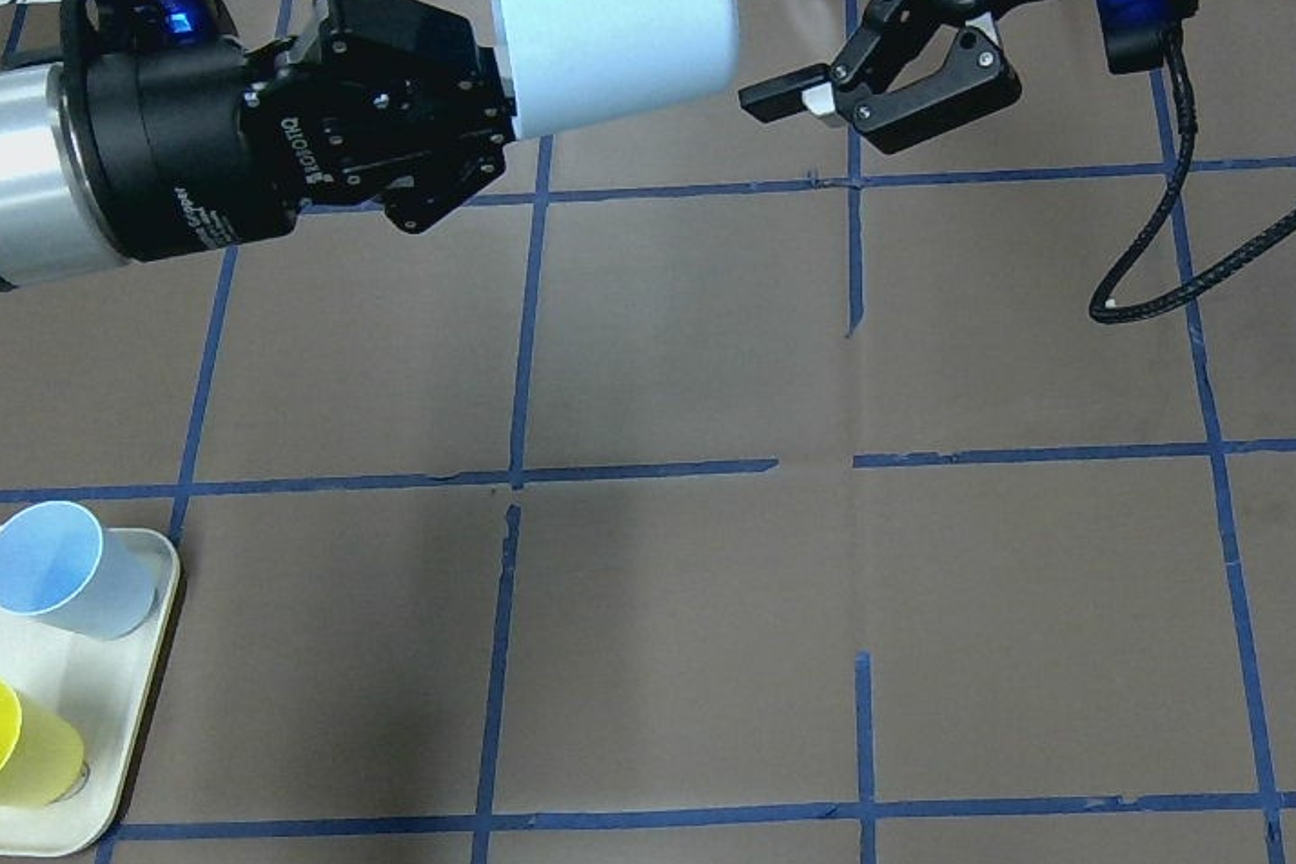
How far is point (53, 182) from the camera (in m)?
0.437
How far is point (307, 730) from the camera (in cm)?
82.7
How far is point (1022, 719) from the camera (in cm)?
80.5
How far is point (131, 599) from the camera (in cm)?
84.0
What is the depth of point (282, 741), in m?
0.825
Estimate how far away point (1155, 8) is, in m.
0.502
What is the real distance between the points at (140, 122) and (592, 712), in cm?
48.1
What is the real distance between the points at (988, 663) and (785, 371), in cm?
25.7
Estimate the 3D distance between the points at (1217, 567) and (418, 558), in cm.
54.0
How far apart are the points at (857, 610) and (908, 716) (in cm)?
7.8
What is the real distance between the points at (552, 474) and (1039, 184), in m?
0.427
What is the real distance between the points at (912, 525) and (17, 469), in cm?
64.6
